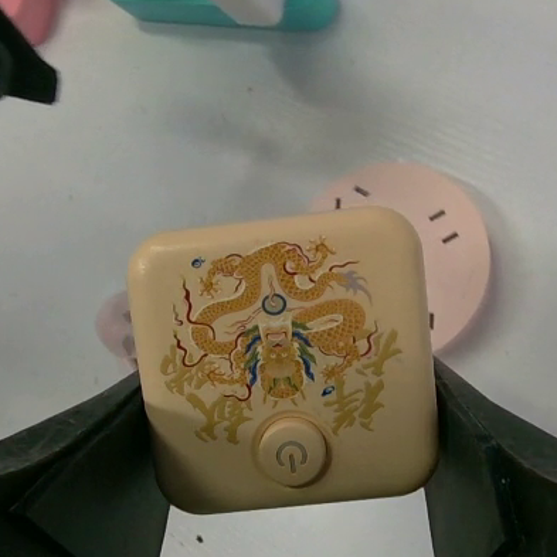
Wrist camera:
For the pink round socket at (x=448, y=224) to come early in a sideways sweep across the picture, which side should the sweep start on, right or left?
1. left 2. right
2.
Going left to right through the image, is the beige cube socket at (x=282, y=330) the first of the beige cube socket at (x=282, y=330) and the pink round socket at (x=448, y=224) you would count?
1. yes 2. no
1.
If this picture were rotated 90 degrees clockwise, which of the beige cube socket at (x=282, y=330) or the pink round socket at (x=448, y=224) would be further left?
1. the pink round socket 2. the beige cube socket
2.
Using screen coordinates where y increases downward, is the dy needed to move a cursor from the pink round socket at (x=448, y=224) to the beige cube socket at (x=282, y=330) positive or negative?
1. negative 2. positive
2.
